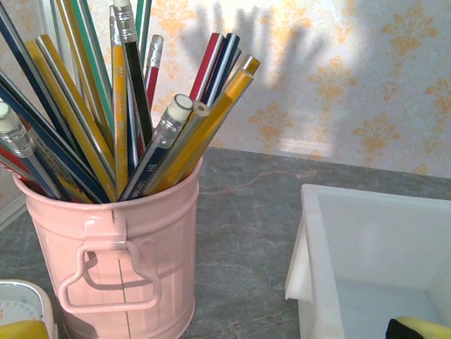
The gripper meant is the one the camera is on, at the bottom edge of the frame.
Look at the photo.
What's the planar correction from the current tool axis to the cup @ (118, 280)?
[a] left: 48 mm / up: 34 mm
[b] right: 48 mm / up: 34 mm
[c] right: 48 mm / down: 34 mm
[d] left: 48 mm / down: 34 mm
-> d
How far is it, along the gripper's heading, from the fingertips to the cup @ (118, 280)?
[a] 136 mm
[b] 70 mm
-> b
